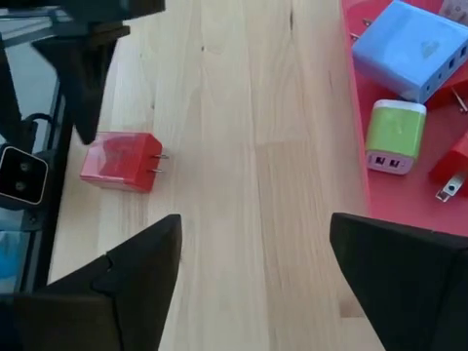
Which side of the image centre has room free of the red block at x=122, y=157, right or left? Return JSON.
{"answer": "right"}
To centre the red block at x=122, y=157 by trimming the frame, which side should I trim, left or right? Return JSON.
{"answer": "right"}
